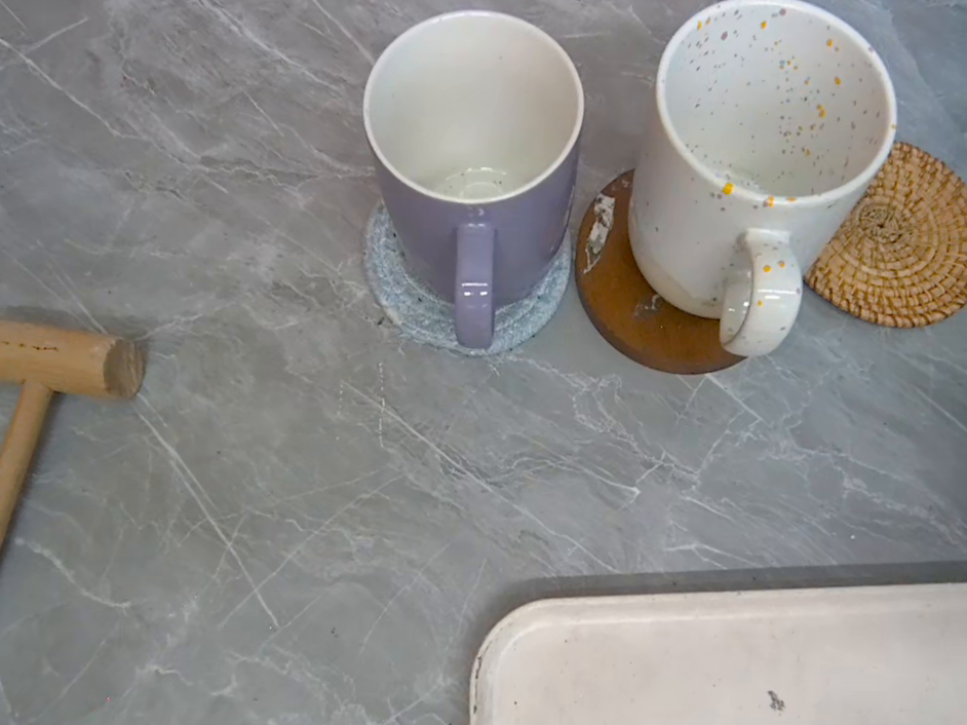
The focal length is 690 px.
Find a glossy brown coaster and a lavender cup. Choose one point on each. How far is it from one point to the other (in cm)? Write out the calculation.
Glossy brown coaster: pixel (627, 316), depth ~ 33.5 cm
Lavender cup: pixel (472, 161), depth ~ 34.7 cm
Offset across the image ~ 10.7 cm
Depth offset = 34.7 - 33.5 = 1.2 cm
Distance = sqrt(offset across the image**2 + depth offset**2) = sqrt(10.7**2 + 1.2**2) = 10.8 cm
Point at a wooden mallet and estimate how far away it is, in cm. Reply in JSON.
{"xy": [5, 489], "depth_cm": 30.1}
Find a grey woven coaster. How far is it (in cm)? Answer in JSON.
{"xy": [413, 308], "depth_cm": 33.9}
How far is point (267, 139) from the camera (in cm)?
37.7
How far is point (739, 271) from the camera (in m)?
0.260
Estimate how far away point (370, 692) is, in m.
0.292
